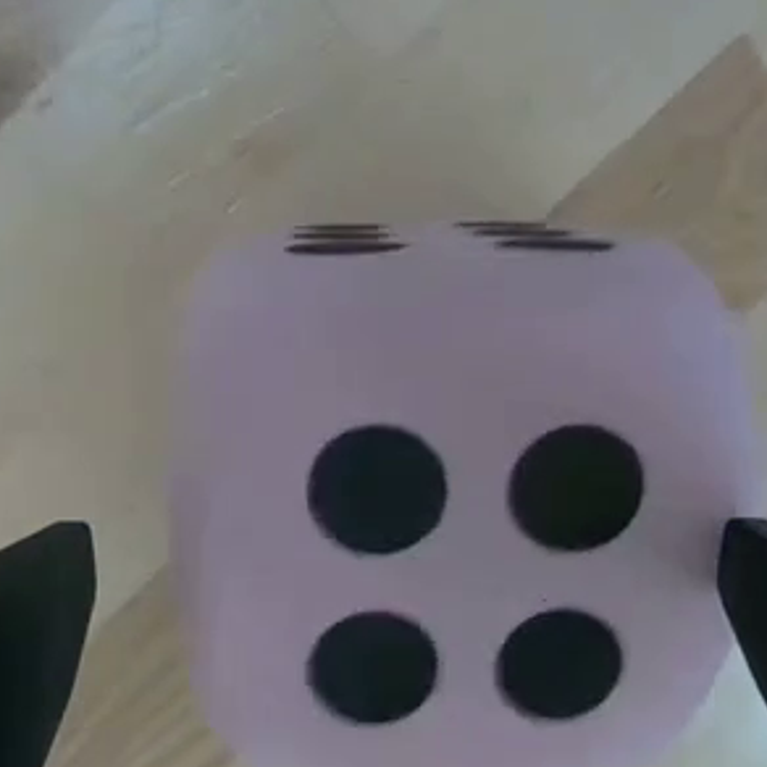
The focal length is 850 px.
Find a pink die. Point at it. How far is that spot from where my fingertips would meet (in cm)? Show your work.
Where the fingertips would meet: pixel (420, 558), depth ≈ 11.0 cm
Pink die: pixel (468, 468), depth ≈ 10.5 cm
Ahead = object depth - fingertip depth = 10.5 - 11.0 = -0.5 cm
Right of the fingertips ≈ 0.6 cm
Down from the fingertips ≈ -1.2 cm
Total distance = √(ahead² + right² + down²) = √((-0.5)² + 0.6² + (-1.2)²) = 1.4 cm
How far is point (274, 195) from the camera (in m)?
0.171
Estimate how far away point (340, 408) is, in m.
0.103
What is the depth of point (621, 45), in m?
0.165
